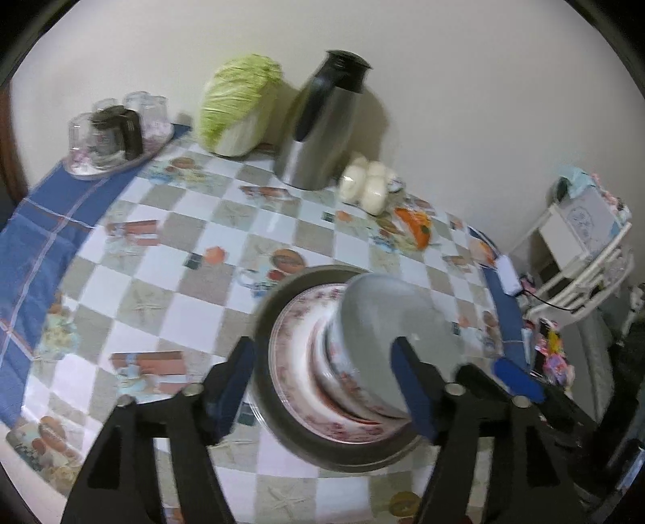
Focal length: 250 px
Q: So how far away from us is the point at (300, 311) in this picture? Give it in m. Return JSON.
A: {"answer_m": 0.271}
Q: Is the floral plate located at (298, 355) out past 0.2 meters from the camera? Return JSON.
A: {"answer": true}
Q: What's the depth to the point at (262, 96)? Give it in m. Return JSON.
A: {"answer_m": 0.332}
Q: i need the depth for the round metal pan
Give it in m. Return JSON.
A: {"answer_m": 0.236}
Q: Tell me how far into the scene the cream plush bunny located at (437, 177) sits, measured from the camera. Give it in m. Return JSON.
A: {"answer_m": null}
